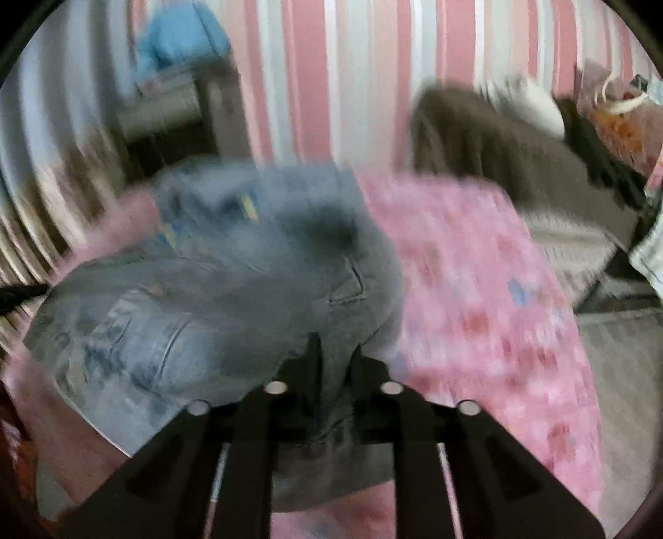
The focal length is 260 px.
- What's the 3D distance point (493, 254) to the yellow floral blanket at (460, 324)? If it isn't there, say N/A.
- N/A
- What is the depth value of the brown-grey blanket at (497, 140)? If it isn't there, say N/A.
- I'd estimate 379 mm.
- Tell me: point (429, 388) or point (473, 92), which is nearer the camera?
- Point (429, 388) is closest.
